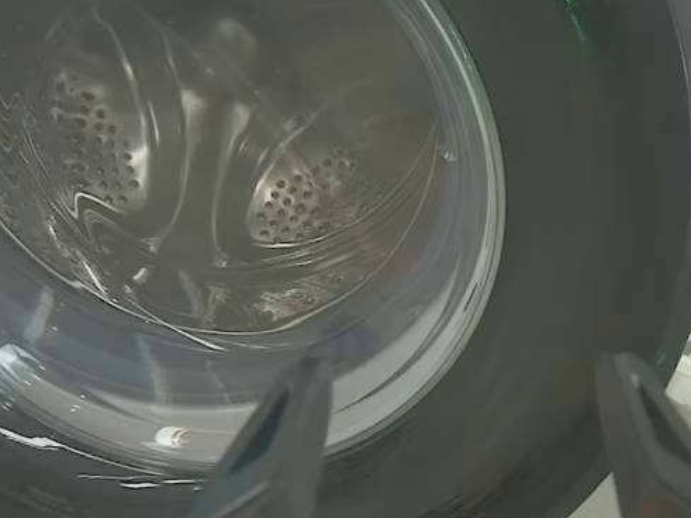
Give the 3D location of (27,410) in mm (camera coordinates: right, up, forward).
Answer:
(-182, -90, 426)

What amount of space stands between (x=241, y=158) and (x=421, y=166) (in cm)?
10.7

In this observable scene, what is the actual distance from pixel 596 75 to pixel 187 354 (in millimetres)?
306

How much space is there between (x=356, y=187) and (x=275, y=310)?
100mm

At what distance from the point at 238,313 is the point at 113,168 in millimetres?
113

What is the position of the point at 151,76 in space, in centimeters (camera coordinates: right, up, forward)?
(-10.3, 9.9, 40.5)

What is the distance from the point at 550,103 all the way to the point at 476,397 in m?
0.17

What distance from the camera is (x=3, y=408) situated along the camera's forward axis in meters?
0.42

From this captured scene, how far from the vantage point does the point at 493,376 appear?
0.38 metres

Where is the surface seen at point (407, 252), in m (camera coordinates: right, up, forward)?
(0.040, 0.003, 0.421)

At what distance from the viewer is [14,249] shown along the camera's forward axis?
0.43 m

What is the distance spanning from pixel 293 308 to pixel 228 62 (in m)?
0.15

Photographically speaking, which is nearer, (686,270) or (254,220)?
(686,270)

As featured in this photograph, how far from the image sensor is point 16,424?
422 millimetres

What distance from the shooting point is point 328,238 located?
1.428ft

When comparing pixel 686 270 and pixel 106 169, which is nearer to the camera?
pixel 686 270

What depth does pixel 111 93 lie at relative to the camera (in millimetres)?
409

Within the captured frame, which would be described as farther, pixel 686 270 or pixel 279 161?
pixel 279 161

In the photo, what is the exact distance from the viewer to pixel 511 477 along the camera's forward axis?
1.214 ft

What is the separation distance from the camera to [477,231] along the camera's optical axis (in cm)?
38.2

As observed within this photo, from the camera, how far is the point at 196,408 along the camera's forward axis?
1.518 feet
